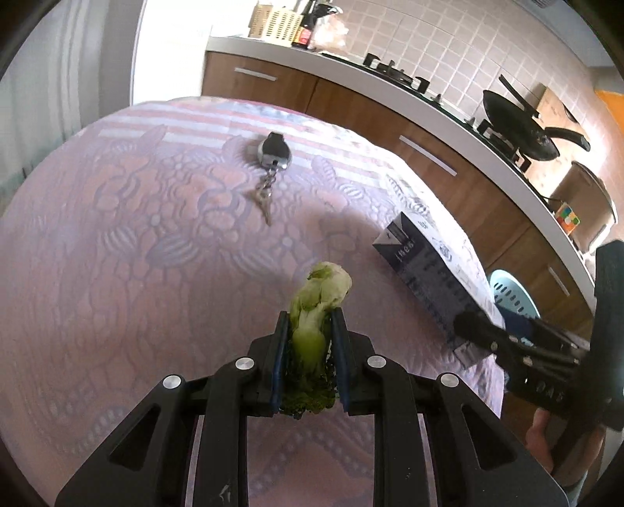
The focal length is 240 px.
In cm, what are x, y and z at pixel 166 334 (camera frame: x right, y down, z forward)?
(-7.8, 4.0, 10.6)

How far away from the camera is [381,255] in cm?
20.1

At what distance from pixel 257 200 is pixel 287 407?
0.15 meters

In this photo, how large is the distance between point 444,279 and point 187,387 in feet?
0.55

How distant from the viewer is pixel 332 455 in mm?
98

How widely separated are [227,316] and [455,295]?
153 millimetres

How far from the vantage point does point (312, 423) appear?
0.351 feet

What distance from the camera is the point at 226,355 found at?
0.11m

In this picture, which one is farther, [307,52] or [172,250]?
[307,52]

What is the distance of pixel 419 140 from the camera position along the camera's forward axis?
0.42 m

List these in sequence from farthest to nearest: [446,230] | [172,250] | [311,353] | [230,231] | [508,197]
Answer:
[508,197]
[446,230]
[230,231]
[172,250]
[311,353]

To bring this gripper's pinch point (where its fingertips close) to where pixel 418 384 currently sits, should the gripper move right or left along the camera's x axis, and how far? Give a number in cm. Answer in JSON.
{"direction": "right", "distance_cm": 3.7}

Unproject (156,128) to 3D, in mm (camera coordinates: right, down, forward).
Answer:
(-179, -150, 203)

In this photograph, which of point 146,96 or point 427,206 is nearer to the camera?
point 427,206

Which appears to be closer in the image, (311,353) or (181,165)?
(311,353)

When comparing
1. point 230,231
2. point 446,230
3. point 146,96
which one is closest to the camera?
point 230,231

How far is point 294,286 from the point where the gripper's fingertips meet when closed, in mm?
32

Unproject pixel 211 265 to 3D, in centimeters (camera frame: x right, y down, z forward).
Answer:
(-6.3, 0.4, 14.1)

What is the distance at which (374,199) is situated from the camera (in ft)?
0.84

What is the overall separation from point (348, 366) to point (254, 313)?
0.07 meters

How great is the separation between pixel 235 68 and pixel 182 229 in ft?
2.02

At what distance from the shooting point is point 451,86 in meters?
0.66

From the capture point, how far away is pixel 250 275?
14.7cm

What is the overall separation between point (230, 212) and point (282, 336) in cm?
11.3

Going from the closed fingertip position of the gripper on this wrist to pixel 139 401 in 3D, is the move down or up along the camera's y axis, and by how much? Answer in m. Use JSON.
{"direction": "down", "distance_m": 0.036}

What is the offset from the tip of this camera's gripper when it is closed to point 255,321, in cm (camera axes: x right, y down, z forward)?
(-3.2, 0.1, 0.1)

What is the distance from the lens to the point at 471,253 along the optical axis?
11.22 inches
